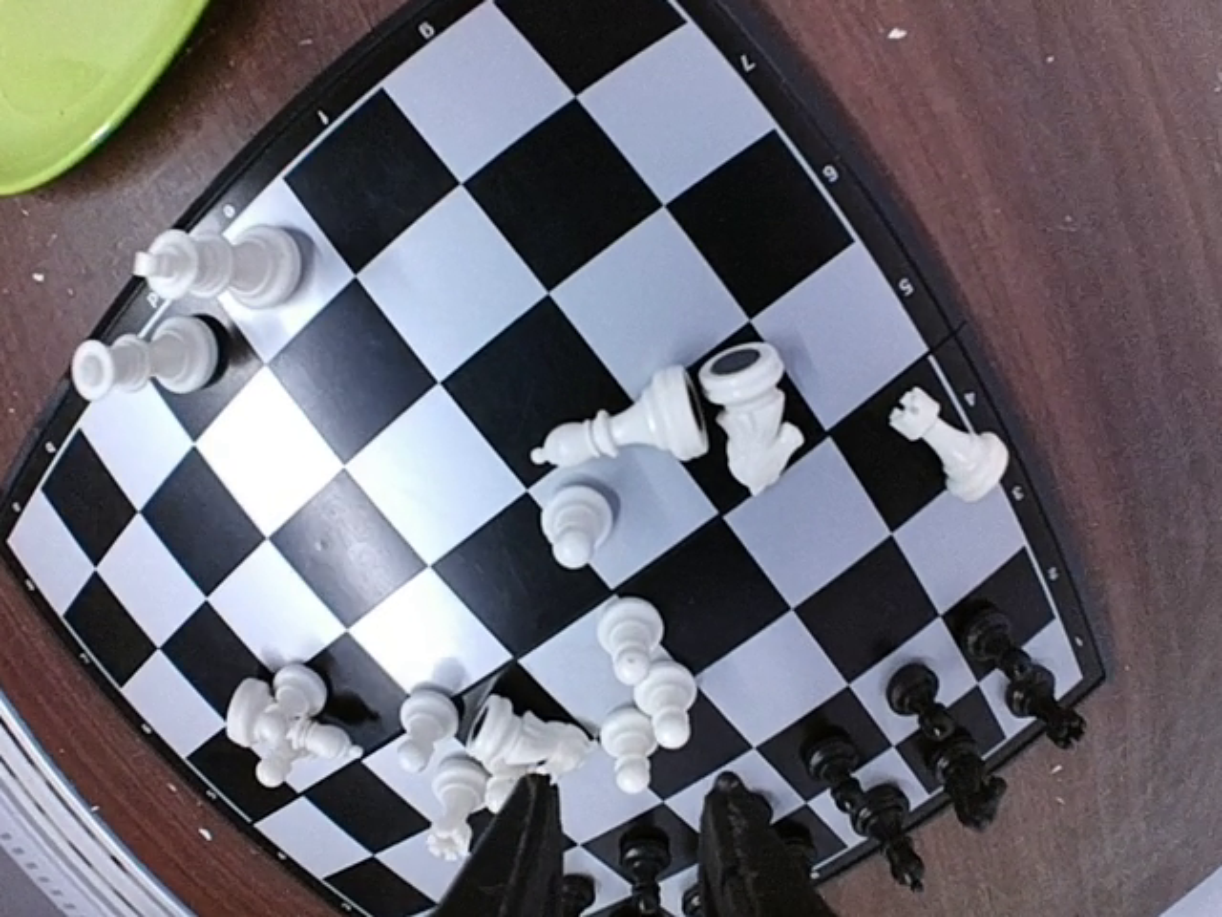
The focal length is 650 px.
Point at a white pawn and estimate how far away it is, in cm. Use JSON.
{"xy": [663, 696], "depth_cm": 15.3}
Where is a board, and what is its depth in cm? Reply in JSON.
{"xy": [545, 201], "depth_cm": 13.2}
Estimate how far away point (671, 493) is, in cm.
14.8
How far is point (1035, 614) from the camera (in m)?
0.161
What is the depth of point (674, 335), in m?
0.140
